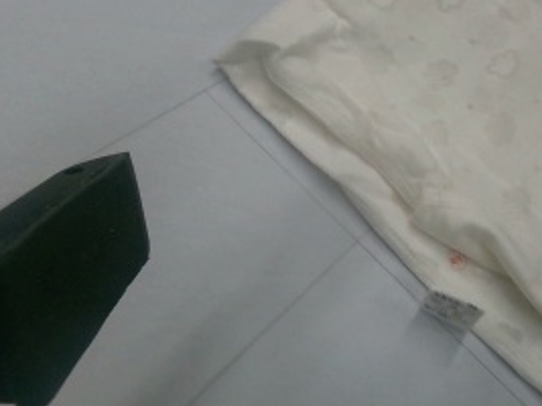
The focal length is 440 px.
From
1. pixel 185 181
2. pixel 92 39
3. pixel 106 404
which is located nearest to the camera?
pixel 106 404

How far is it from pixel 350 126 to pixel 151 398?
128 mm

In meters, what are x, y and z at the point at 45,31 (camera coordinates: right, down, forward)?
(-0.095, -0.073, 0.202)

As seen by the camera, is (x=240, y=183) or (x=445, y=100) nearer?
(x=240, y=183)

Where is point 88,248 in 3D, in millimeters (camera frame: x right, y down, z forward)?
(-29, 8, 76)

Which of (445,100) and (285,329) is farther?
(445,100)

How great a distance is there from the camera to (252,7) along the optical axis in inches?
8.68

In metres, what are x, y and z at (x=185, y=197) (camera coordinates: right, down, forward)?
(-0.032, -0.002, 0.173)

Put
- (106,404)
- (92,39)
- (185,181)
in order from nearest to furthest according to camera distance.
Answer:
(106,404) → (185,181) → (92,39)

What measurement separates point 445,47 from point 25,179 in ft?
0.642

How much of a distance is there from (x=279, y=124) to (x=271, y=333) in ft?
0.284

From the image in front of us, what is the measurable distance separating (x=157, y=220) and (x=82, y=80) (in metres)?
0.071

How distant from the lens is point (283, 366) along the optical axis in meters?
0.148

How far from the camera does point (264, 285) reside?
160 millimetres

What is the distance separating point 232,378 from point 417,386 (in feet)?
0.210

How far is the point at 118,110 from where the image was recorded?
0.615 ft

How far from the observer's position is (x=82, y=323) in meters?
0.075

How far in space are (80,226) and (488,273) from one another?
154mm

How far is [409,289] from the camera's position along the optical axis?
16.5cm

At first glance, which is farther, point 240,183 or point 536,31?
point 536,31

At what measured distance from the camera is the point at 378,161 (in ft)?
0.608

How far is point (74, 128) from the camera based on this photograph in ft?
0.596

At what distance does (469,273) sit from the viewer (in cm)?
16.8
